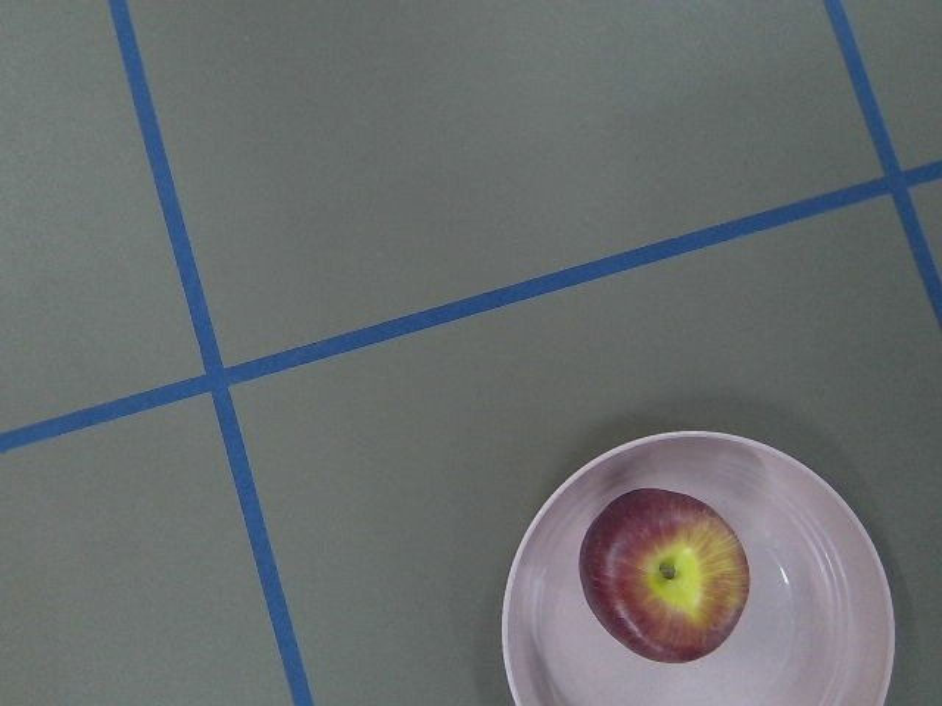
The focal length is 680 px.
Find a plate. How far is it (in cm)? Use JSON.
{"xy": [838, 618], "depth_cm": 36.1}
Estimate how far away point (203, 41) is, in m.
0.399
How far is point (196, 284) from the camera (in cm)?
38.7
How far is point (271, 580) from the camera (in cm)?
37.3
